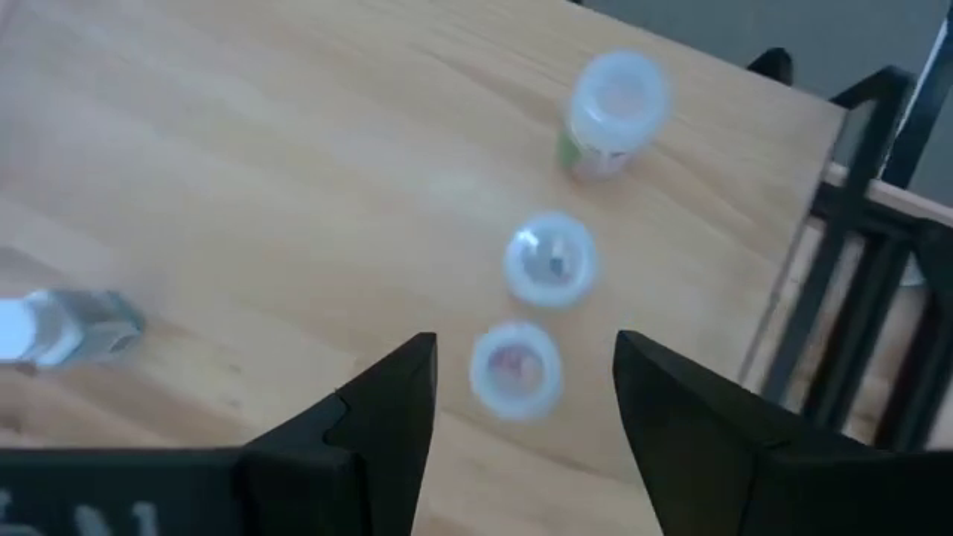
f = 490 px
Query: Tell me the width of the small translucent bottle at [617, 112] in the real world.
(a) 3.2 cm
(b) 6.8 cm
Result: a
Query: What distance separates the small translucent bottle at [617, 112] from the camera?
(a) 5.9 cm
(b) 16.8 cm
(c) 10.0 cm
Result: b
